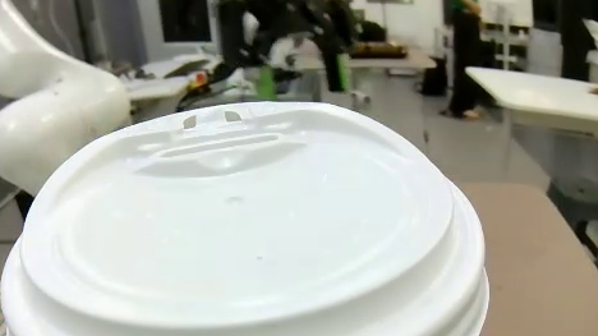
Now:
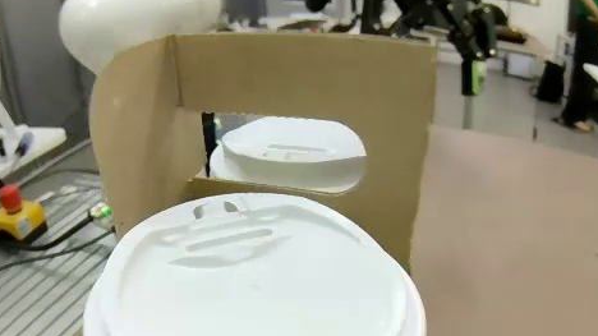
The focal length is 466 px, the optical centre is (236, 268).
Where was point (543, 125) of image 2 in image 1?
[432, 123]
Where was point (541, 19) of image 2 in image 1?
[416, 17]
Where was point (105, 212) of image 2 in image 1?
hidden
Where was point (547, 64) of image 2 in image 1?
[428, 60]
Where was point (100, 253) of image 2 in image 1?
out of view
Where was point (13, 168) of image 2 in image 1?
out of view
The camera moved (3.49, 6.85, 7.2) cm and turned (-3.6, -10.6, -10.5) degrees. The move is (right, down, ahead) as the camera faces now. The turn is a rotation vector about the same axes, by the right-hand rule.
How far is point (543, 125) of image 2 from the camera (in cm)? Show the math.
Same point in image 1: (432, 123)
Lens distortion: too large to triangulate
Estimated depth ≈ 306.7 cm
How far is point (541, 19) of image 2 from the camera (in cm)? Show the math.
Same point in image 1: (416, 17)
Lens distortion: too large to triangulate
Estimated depth ≈ 404.3 cm
